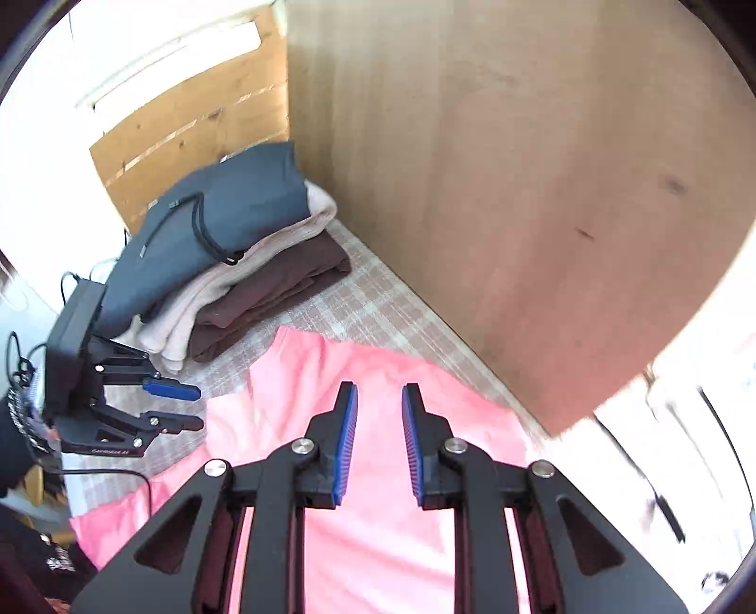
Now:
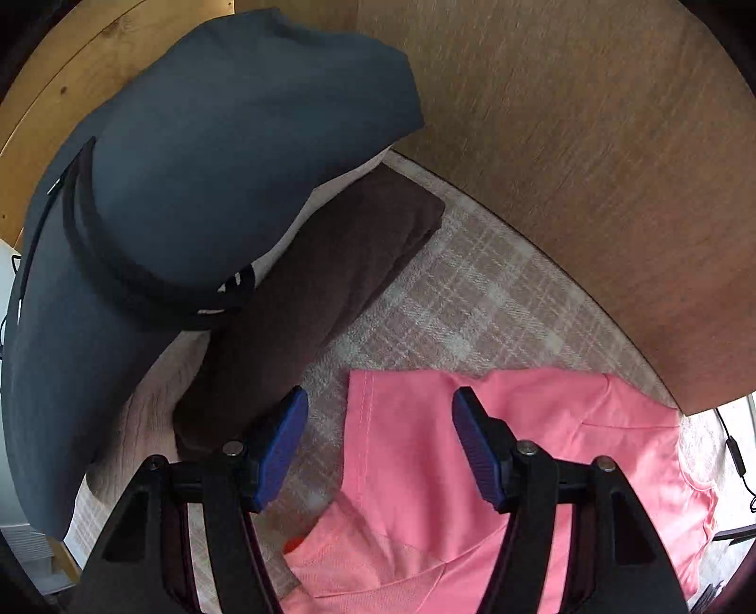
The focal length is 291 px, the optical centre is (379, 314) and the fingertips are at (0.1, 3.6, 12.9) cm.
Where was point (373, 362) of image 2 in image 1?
[294, 326]
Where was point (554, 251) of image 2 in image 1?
[419, 290]
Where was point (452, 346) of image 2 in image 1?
[334, 328]
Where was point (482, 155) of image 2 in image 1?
[387, 231]
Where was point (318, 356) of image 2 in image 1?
[271, 319]
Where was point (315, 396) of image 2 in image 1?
[263, 337]
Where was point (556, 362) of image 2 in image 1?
[395, 350]
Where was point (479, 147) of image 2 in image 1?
[386, 226]
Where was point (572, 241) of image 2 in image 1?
[431, 283]
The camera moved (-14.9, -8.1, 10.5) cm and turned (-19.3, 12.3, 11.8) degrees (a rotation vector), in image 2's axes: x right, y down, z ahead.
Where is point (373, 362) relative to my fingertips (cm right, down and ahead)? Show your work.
In image 1: (294, 326)
Lens distortion: small
With the camera's turn undone = (294, 326) rotated by (19.3, -12.3, -11.8) degrees = (210, 249)
Parallax in x = 210 - 373 = -163 px
Pixels from centre = 210 - 379 = -169 px
Depth = (focal length * move right - pixels from centre * move ahead) / parallax = (291 * (-14.9) - (-169) * 10.5) / (-163) = (-4335.9 - (-1774.5)) / (-163) = -2561.4 / (-163) = 15.7 cm
Right of the camera = (x - centre x) * depth / focal length = (373 - 379) * 15.7 / 291 = -0.3 cm
Down from the camera = (y - centre y) * depth / focal length = (362 - 314) * 15.7 / 291 = 2.6 cm
Offset = (right, down, depth) - fingertips = (-0.3, 2.6, 15.7) - (0.1, 3.6, 12.9) = (-0.4, -1.0, 2.8) cm
Between the fingers? no
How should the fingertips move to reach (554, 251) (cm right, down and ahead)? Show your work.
In image 1: (419, 290)
Lens distortion: too large to triangulate
Depth by eye ≈ 15.8 cm
Right of the camera ≈ 11.1 cm
Down from the camera ≈ -4.0 cm
Offset = (right, down, depth) - fingertips = (11.1, -4.0, 15.8) - (0.1, 3.6, 12.9) = (11.0, -7.6, 2.9) cm
Between the fingers? no
